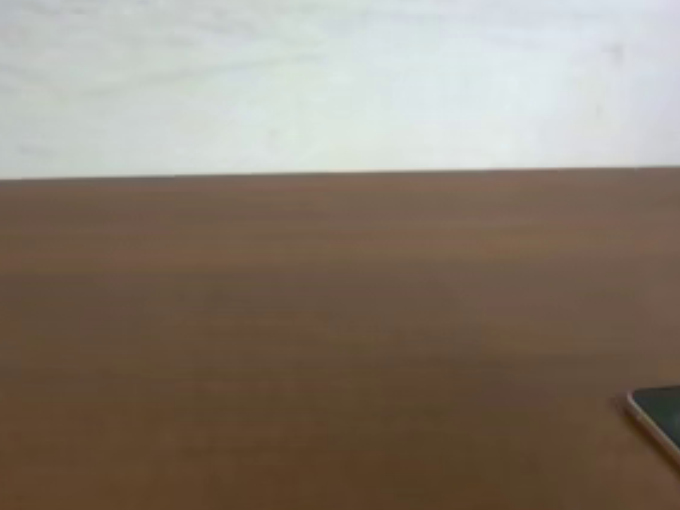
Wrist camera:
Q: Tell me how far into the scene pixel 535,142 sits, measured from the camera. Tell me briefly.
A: Depth: 27.0 inches.
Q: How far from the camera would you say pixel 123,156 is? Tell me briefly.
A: About 23.5 inches.
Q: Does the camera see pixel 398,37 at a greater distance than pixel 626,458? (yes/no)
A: yes
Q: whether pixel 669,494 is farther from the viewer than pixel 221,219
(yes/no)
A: no
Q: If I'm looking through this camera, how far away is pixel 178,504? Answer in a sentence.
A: It's roughly 12.4 inches from the lens.
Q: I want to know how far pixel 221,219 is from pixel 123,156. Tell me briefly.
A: Best guess: 4.2 inches.
